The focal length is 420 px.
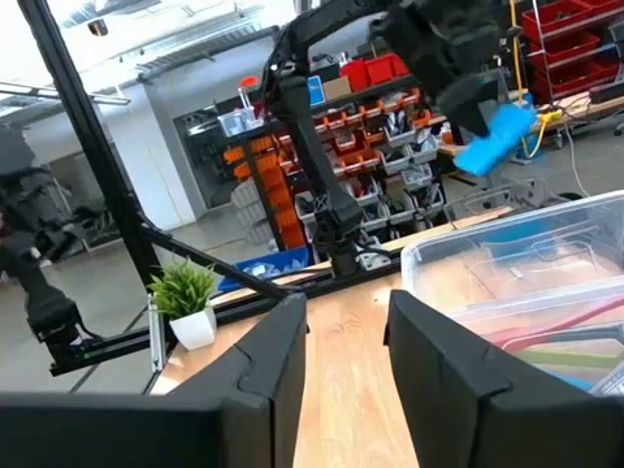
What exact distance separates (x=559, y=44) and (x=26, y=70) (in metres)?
5.505

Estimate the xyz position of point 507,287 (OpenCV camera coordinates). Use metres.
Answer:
(0.219, 0.060, 0.473)

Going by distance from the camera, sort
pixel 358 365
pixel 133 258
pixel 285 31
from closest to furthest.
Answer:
pixel 358 365, pixel 285 31, pixel 133 258

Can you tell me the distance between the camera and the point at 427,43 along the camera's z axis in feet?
1.773

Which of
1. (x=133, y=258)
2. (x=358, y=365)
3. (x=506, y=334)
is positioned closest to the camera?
(x=506, y=334)

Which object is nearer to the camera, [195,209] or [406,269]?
[406,269]

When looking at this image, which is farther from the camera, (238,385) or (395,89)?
(395,89)

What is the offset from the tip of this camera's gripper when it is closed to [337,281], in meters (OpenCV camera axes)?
(0.040, 0.072, 0.696)

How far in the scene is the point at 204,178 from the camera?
5.398 meters

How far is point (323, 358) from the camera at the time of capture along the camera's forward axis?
1.962ft

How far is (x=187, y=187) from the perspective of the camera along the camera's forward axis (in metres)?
5.390

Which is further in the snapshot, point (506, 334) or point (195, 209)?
point (195, 209)

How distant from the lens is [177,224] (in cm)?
546.0

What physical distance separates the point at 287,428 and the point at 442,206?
2483 millimetres

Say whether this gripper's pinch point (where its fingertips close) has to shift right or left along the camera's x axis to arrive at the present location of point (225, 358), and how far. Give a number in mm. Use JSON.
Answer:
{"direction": "left", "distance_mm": 22}

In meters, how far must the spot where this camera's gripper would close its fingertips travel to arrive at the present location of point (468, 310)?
0.237

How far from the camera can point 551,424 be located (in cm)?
4.6

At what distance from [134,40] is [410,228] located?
12.464 feet

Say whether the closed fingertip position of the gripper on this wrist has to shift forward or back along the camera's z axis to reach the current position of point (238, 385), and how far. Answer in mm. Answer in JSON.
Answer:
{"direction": "back", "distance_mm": 50}

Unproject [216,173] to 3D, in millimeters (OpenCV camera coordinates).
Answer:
(-1240, -782, 5408)

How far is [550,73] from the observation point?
442.2 cm

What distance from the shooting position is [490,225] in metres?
0.463

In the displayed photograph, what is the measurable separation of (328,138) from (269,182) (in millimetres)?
534

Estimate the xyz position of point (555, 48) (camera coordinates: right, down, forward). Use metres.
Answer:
(2.546, -1.937, 4.412)

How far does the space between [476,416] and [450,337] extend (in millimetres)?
18

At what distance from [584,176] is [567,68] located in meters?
1.656

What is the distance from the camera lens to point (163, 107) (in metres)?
5.236
